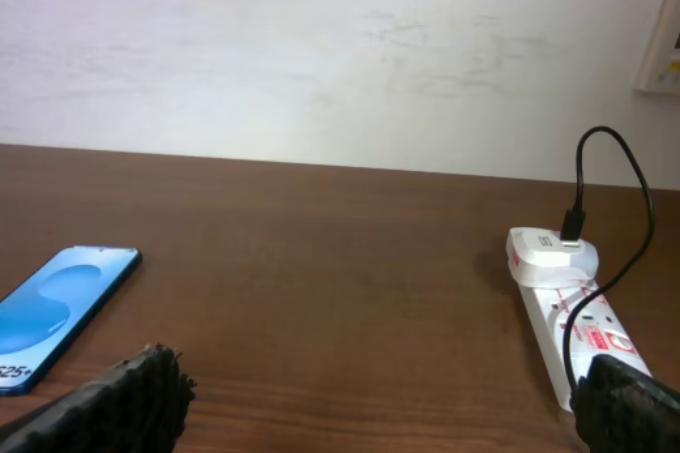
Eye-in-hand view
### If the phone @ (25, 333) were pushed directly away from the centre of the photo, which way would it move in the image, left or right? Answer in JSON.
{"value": "left"}

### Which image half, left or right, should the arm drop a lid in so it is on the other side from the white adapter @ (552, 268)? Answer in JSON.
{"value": "left"}

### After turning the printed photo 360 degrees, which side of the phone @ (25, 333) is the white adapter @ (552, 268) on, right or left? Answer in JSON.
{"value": "right"}

